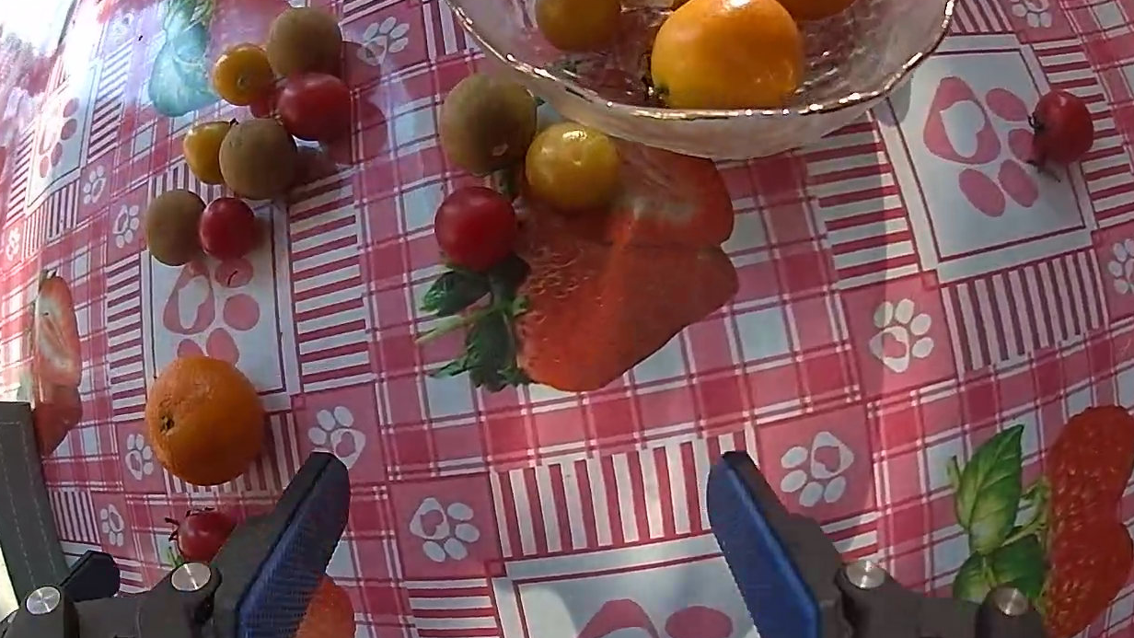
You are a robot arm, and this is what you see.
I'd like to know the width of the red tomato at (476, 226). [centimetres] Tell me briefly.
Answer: Looks like 2.0 cm.
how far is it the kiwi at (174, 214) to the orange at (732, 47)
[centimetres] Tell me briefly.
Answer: 17.1 cm
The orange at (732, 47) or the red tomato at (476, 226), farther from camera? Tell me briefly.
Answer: The red tomato is further away.
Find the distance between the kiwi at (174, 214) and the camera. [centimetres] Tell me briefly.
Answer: Roughly 15.9 cm from the viewpoint.
